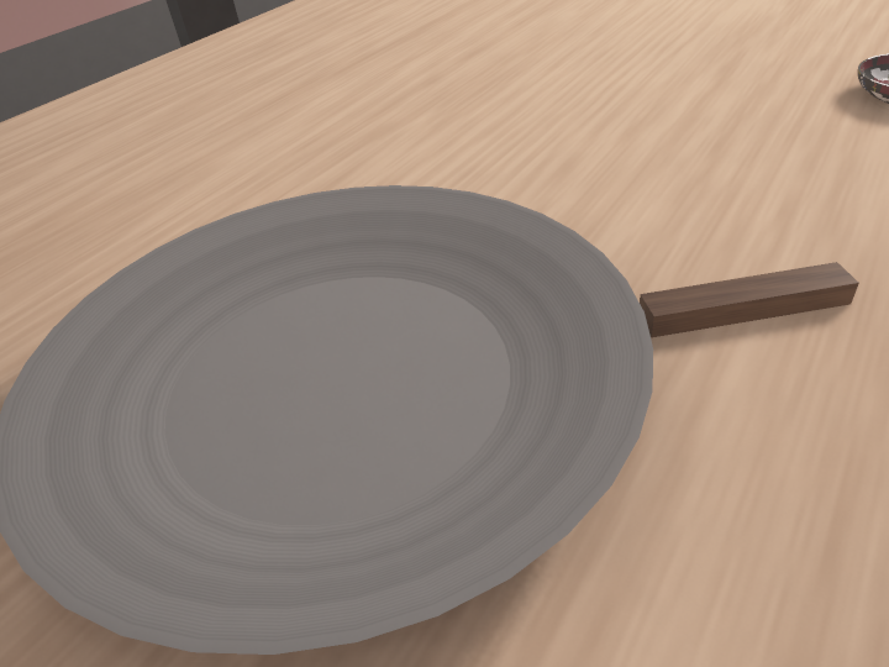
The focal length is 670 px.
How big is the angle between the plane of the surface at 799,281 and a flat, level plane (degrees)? 0°.
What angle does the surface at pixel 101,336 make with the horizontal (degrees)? 27°.
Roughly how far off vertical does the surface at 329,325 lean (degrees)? 90°.
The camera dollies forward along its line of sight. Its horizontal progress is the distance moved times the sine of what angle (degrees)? 50°.
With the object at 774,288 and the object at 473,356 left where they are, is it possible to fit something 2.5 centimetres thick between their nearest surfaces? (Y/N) N.
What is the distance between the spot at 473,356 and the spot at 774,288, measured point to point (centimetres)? 12.4 centimetres.
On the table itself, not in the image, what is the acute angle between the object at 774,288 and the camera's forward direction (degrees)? 86°.
